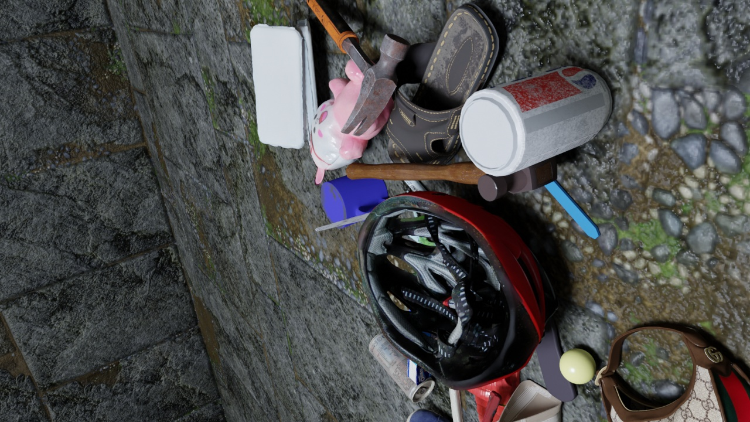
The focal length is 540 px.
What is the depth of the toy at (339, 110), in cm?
83.6
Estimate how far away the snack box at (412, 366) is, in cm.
83.7
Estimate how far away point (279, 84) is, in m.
0.86
